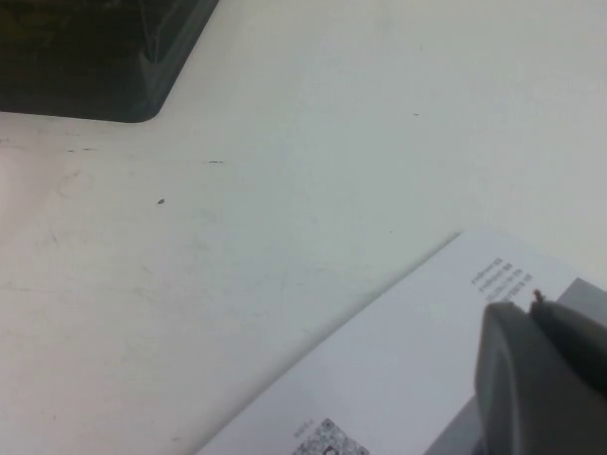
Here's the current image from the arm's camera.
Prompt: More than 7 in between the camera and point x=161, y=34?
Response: Yes.

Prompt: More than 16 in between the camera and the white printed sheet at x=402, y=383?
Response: No.

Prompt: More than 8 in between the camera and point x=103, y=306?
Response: Yes.

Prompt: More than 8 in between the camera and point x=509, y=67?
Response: Yes.

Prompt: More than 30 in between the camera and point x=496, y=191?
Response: No.

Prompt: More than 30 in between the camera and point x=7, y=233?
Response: No.

